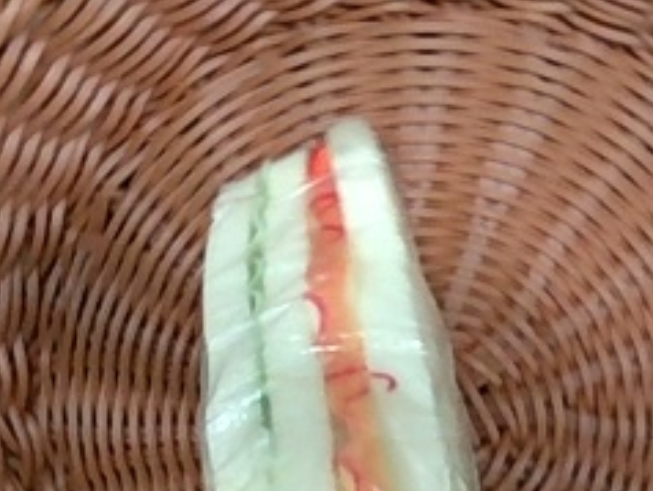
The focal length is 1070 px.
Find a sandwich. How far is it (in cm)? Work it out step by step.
Pixel: (341, 464)
Opposite edges: (204, 482), (464, 412)
Size in pixels = sqrt((464 - 204)^2 + (482 - 412)^2) = 269 px
Real size ≈ 5.5 cm
Distance = focal length * real size / size in pixels = 1070 * 5.5 / 269 = 21.9 cm
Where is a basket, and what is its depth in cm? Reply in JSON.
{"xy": [64, 105], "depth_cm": 27.1}
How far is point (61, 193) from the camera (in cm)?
28.8
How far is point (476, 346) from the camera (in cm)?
29.4
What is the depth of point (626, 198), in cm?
28.3
